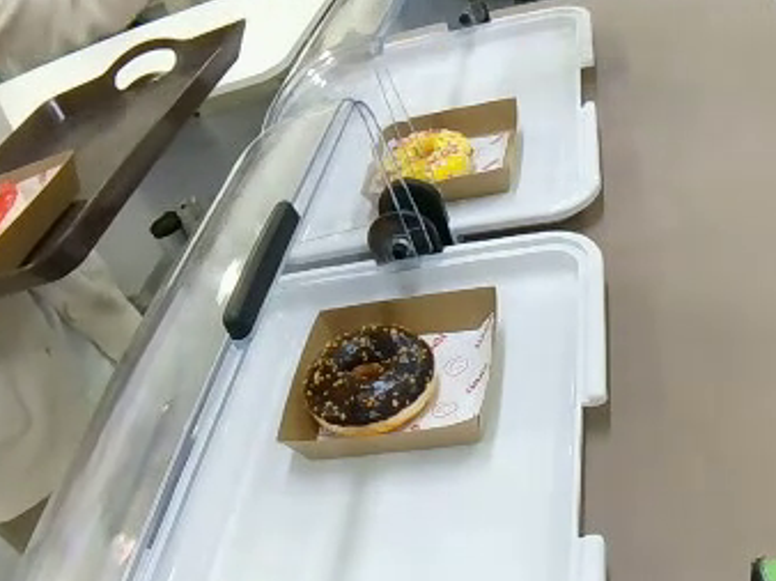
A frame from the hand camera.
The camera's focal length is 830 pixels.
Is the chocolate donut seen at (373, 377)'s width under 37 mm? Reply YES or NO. NO.
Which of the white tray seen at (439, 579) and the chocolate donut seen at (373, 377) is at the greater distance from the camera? The chocolate donut.
